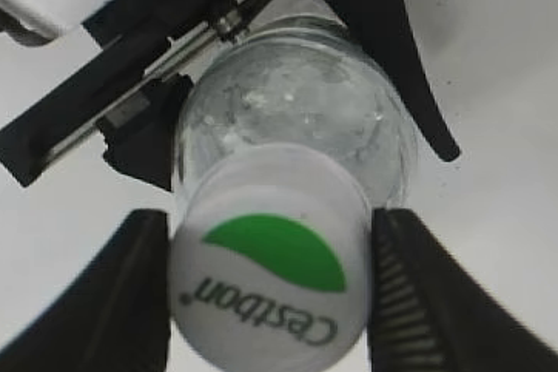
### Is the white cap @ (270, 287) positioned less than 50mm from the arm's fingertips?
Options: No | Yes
Yes

